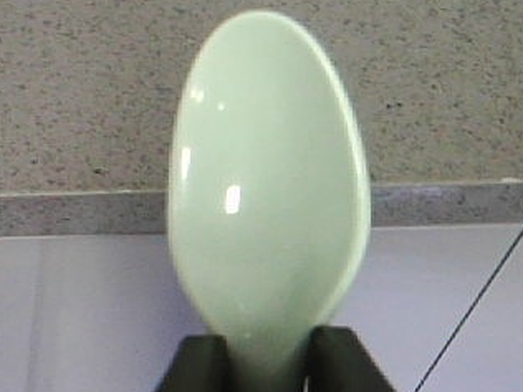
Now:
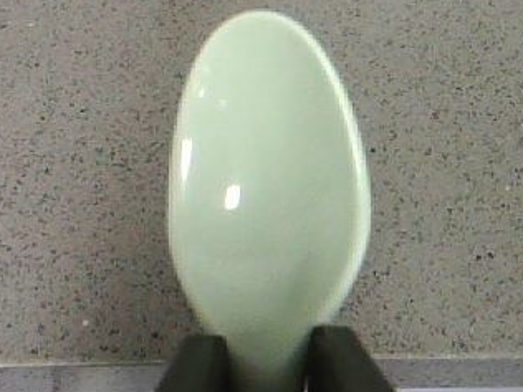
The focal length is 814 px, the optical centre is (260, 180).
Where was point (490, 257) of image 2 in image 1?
[399, 105]
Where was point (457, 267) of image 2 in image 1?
[369, 114]
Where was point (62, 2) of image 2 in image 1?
out of view
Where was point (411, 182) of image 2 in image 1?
[330, 46]
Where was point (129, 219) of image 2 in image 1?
[75, 78]
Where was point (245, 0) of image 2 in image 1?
out of view
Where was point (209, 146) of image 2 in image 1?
moved
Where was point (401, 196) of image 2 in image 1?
hidden
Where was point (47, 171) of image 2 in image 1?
out of view
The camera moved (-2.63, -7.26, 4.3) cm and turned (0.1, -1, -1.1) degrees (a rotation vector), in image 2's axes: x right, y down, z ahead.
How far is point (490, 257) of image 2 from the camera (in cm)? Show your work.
Same point in image 1: (399, 105)
Lens distortion: small
Corrected for the turn = (399, 105) rotated by (-0.1, 1, 1.1) degrees = (415, 109)
Disparity in y = 109 - 257 = -148 px
Pixels from centre = 109 - 180 = -71 px
Depth = (focal length × move down - pixels from centre × move ahead) / disparity = (814 × (-7.26) - (-71) × 4.3) / (-148) = (-5909.64 - (-305.3)) / (-148) = -5604.34 / (-148) = 37.9 cm
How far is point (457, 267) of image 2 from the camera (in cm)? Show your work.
Same point in image 1: (369, 114)
Lens distortion: small
Corrected for the turn = (369, 114) rotated by (-0.1, 1, 1.1) degrees = (385, 118)
Disparity in y = 118 - 267 = -149 px
Pixels from centre = 118 - 180 = -62 px
Depth = (focal length × move down - pixels from centre × move ahead) / disparity = (814 × (-7.26) - (-62) × 4.3) / (-149) = (-5909.64 - (-266.6)) / (-149) = -5643.04 / (-149) = 37.9 cm
